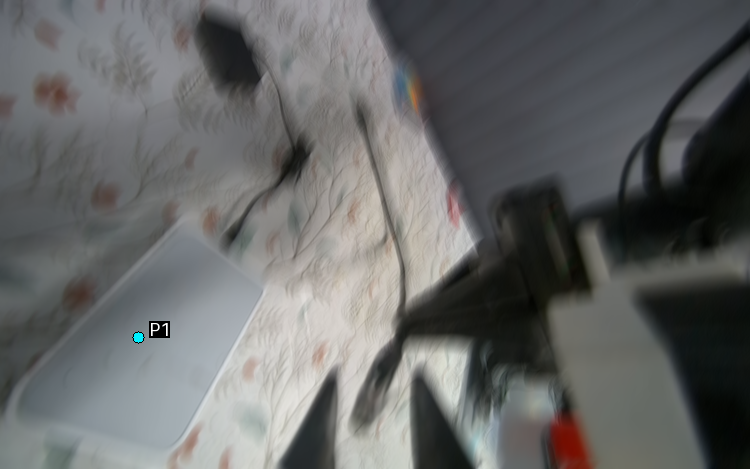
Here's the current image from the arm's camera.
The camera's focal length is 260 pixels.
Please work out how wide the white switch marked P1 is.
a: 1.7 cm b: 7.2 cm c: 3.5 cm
b
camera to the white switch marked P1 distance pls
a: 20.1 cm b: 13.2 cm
b
